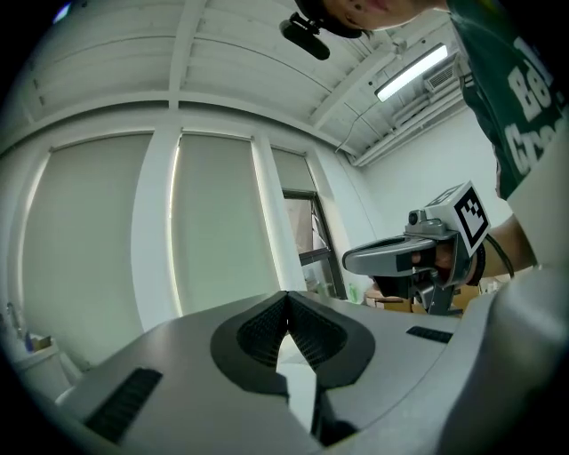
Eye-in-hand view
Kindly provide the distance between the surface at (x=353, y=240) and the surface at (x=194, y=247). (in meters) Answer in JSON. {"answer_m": 1.529}
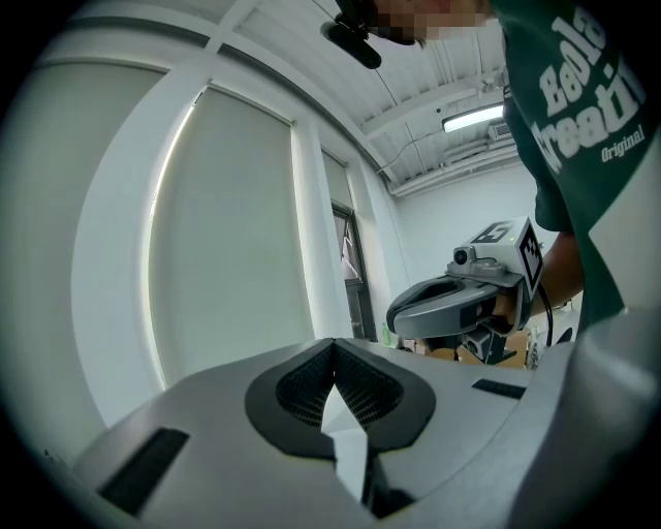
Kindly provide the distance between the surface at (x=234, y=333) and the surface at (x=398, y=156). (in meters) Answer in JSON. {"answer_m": 2.550}
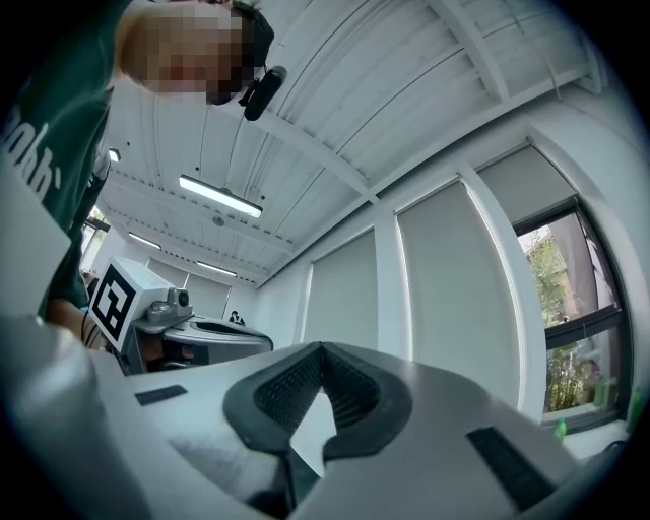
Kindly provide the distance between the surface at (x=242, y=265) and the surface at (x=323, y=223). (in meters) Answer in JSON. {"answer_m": 2.576}
